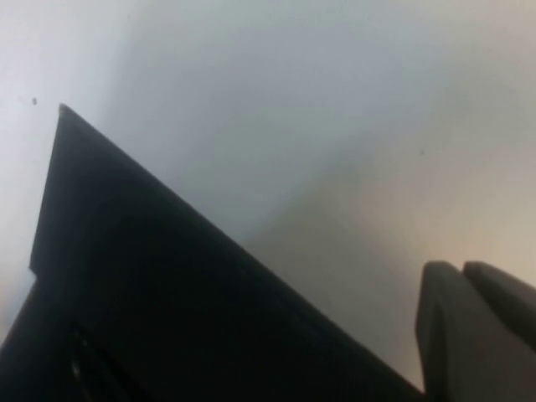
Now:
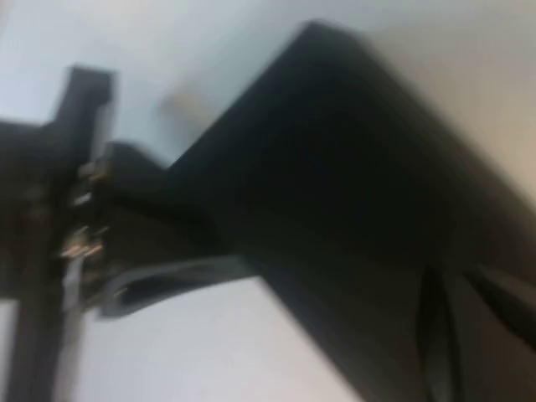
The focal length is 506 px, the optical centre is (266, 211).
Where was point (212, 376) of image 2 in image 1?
out of view
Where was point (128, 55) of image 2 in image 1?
out of view
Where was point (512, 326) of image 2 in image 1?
on the gripper
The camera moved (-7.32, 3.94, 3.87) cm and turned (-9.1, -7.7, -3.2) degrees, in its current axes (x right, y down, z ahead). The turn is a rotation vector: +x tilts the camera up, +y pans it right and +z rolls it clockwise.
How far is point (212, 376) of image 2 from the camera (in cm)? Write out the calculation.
Match in image 1: out of view, so can't triangulate
Estimated depth ≈ 25.5 cm
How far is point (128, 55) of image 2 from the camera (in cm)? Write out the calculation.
Match in image 1: out of view, so can't triangulate
Estimated depth ≈ 25.6 cm
